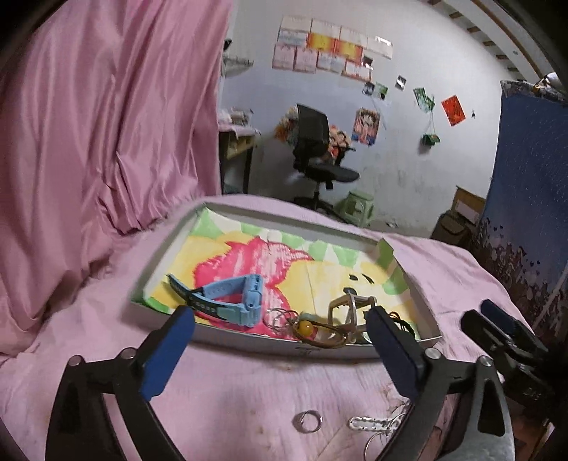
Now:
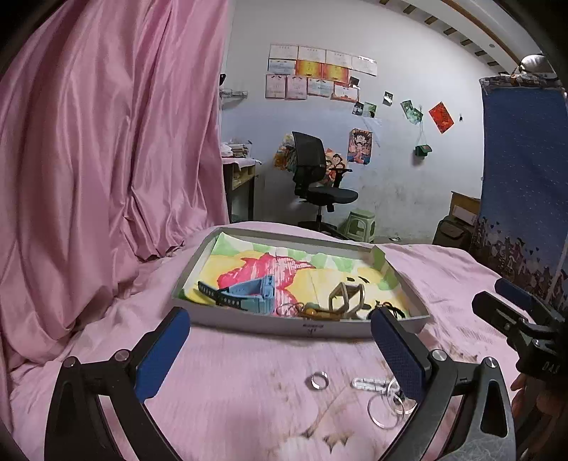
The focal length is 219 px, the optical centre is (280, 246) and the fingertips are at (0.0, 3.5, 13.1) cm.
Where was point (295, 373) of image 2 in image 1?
[282, 410]
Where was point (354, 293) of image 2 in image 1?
[362, 305]
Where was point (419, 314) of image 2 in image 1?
[429, 331]
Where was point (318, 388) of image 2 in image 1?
[308, 430]
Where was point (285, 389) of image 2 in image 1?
[267, 434]
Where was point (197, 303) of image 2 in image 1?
[159, 308]
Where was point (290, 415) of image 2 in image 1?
out of view
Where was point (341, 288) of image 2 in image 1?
[349, 300]
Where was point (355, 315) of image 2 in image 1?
[361, 337]
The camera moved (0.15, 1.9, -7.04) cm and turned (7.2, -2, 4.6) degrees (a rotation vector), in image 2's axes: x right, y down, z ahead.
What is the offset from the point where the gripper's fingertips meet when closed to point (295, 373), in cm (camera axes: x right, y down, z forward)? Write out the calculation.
Same point in image 1: (282, 410)
Lens distortion: too large to triangulate
Estimated depth ~ 18.9 cm
Right of the camera ~ 1.5 cm
Down from the camera ~ 12.4 cm
From the fingertips = (right, down, depth) - fingertips = (1.5, 12.4, 18.9) - (0.0, 3.5, 13.1) = (1.5, 8.9, 5.8) cm
Would closing now pinch that exact spot? no
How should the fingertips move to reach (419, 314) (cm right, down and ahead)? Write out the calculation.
Same point in image 1: (429, 331)
Lens distortion: too large to triangulate
Estimated depth ~ 27.4 cm
Right of the camera ~ 21.3 cm
Down from the camera ~ 10.4 cm
From the fingertips = (right, down, depth) - fingertips = (21.3, 10.4, 27.4) - (0.0, 3.5, 13.1) = (21.3, 6.9, 14.3) cm
Would closing now pinch that exact spot? no
